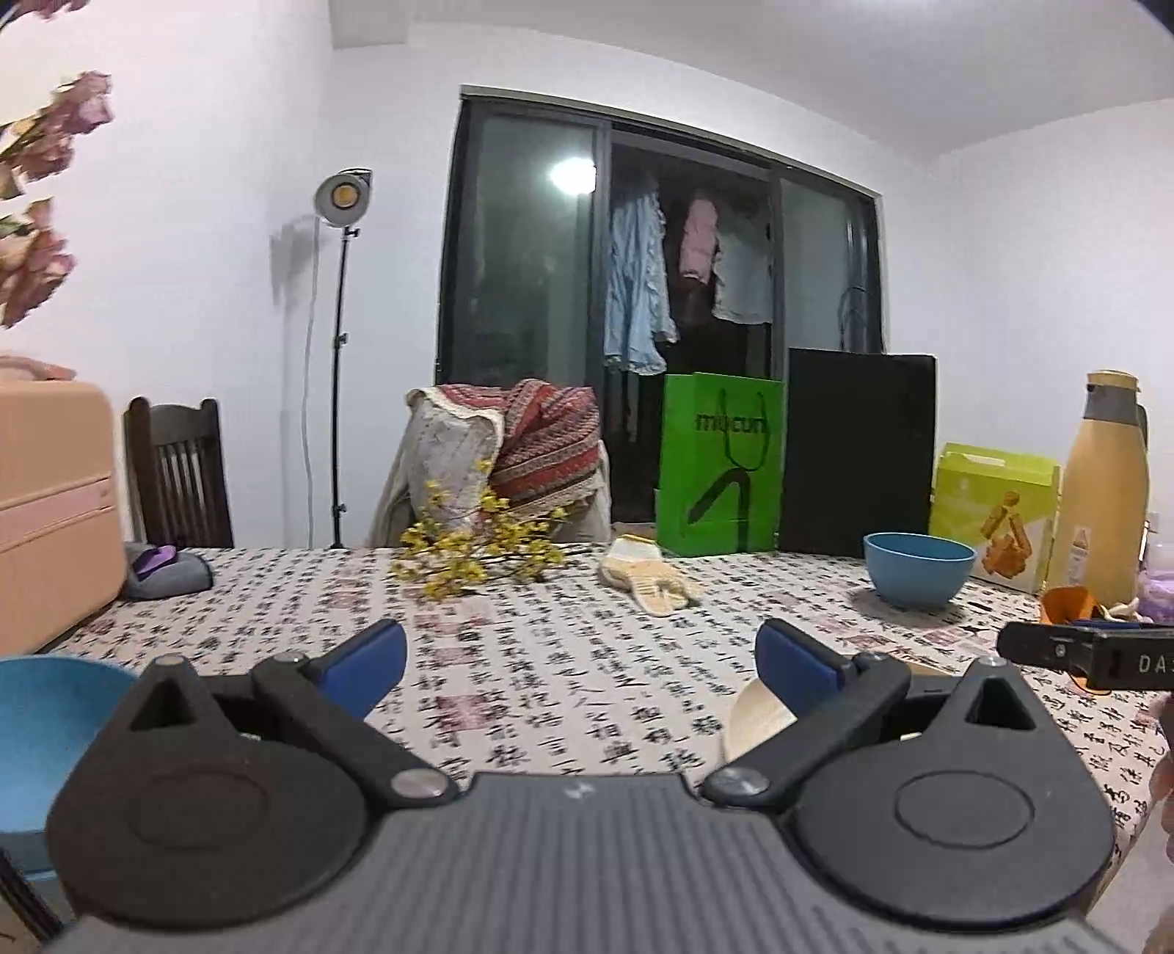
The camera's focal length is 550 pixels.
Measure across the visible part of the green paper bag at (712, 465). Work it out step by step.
True span ≈ 19.4 cm
Edge pixels: (660, 462), (780, 470)
Span in the image = √((780 − 660)² + (470 − 462)²) = 120 px
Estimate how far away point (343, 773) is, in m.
0.058
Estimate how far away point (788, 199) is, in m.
2.527
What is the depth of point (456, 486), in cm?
112.7
